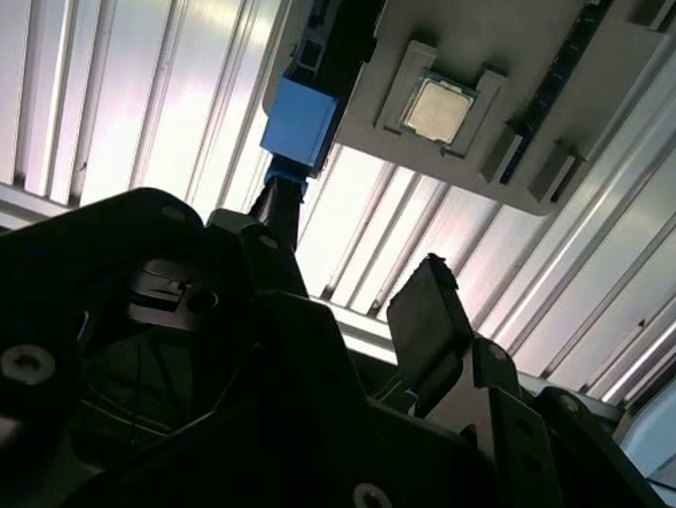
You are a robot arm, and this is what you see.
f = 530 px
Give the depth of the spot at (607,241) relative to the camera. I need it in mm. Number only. 388
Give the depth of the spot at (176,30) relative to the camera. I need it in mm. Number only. 325
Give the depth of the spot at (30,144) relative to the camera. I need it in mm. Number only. 362
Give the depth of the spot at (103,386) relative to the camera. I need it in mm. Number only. 1544
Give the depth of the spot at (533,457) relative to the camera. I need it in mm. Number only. 85
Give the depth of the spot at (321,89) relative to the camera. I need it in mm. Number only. 187
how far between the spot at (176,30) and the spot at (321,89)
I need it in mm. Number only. 185
